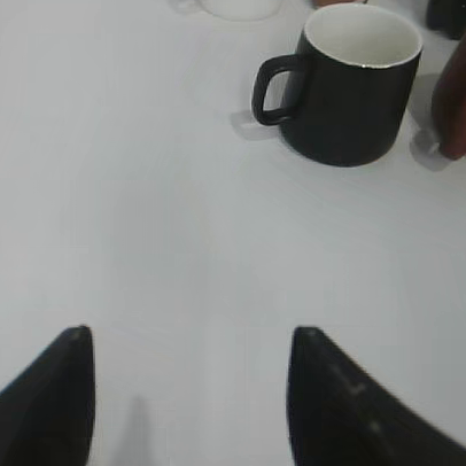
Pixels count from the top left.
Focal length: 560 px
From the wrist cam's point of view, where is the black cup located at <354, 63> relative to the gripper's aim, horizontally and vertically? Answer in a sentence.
The offset is 11 cm to the right and 4 cm up.

